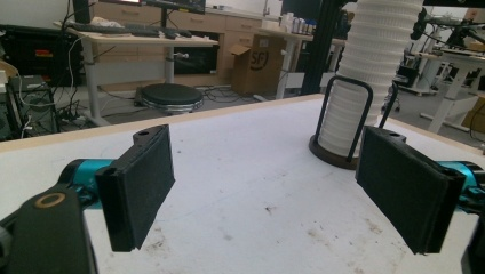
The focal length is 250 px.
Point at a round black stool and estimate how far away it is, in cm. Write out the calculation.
Position in the image: (175, 98)
Edge pixels: (140, 98), (203, 98)
Span in the image = 203 - 140 = 63 px
Physical span ≈ 29.8 cm
Depth = focal length · physical span / span in the image = 250 · 29.8 / 63 = 118.3 cm
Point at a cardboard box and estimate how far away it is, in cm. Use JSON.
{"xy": [257, 59], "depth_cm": 259.4}
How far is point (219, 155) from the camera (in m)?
0.357
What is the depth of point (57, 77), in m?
2.204
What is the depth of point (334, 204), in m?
0.292
